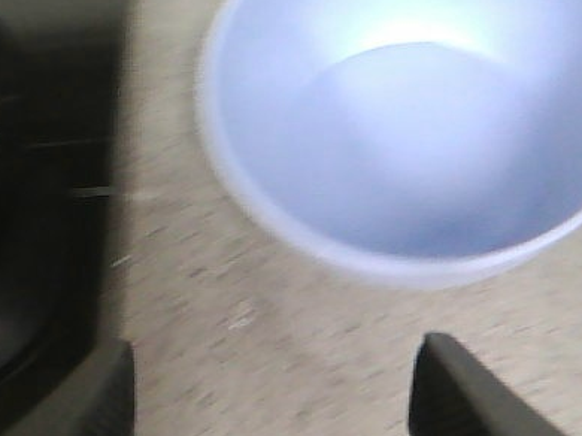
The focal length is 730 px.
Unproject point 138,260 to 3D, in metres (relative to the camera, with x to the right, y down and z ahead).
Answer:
(-0.064, 0.018, 0.304)

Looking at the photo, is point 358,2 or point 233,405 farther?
point 358,2

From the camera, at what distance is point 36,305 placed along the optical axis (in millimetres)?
294

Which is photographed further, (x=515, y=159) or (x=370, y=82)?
(x=370, y=82)

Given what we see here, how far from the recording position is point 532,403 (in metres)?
0.264

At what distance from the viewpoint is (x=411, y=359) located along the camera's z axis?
275 mm

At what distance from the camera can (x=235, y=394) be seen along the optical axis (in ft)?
0.905

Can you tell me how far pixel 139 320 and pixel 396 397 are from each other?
10.4cm

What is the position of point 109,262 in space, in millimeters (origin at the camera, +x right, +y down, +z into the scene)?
(-75, 18, 302)

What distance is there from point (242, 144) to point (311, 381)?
9.2 centimetres

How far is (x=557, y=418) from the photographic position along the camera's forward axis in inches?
10.29

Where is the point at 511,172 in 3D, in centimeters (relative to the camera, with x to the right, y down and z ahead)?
(8.7, -1.8, 29.0)

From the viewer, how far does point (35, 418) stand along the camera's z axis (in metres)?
0.088

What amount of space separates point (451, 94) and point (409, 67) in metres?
0.022

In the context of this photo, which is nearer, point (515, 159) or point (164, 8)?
point (515, 159)

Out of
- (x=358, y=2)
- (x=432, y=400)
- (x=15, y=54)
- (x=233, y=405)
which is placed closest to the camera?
(x=432, y=400)

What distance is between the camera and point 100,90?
1.106 ft

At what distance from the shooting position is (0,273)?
11.87 inches

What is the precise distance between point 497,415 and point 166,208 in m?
0.239

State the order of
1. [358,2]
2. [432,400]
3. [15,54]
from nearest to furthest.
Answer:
[432,400] < [358,2] < [15,54]

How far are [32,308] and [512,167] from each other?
199 millimetres

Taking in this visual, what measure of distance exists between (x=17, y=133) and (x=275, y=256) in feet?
0.440

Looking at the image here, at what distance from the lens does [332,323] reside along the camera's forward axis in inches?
11.17
